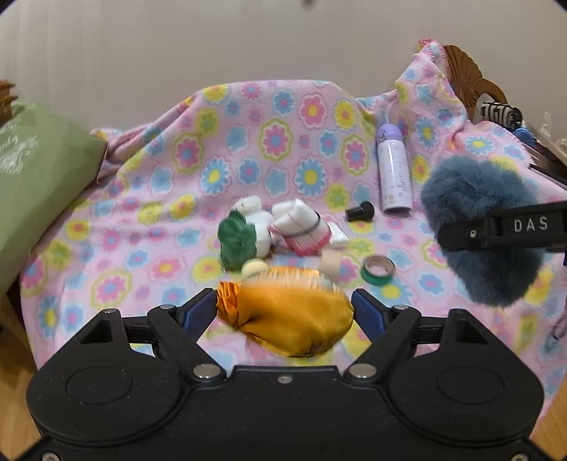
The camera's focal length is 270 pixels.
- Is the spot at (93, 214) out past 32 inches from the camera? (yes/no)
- No.
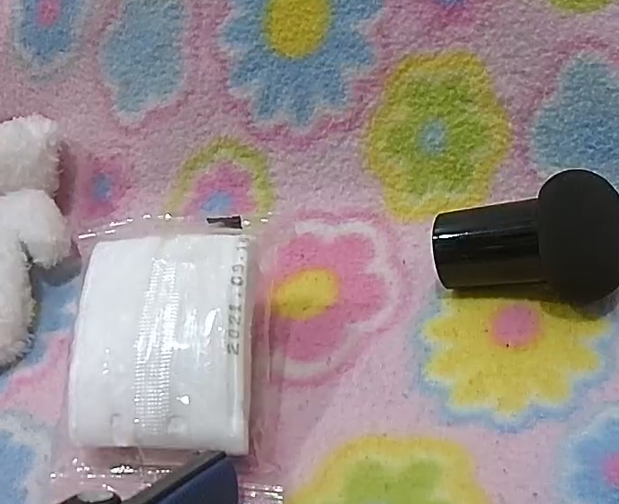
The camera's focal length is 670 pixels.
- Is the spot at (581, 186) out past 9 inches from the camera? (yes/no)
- No.
